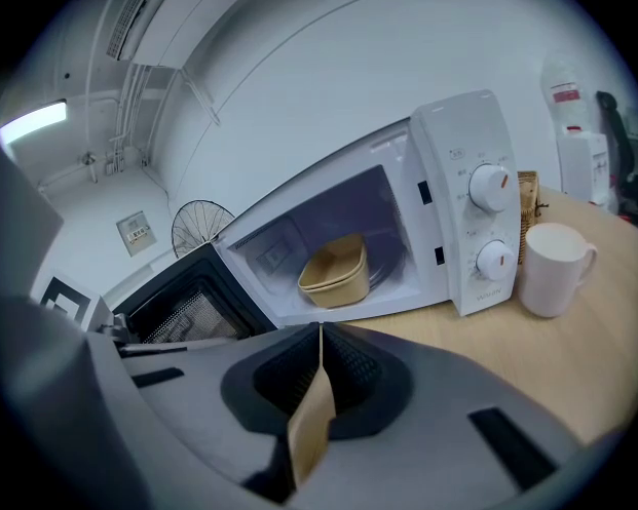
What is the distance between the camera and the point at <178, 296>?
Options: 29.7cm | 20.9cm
20.9cm
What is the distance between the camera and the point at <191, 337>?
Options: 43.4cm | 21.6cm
21.6cm
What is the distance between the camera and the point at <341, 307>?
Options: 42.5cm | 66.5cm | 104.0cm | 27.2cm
27.2cm
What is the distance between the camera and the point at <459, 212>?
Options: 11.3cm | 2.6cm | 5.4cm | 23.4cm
11.3cm
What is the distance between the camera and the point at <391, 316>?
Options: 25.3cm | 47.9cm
25.3cm
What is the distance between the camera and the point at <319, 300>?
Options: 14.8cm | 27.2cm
27.2cm
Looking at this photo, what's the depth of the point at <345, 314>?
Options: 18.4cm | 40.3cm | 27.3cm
27.3cm
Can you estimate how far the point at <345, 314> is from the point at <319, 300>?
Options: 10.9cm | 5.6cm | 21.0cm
5.6cm
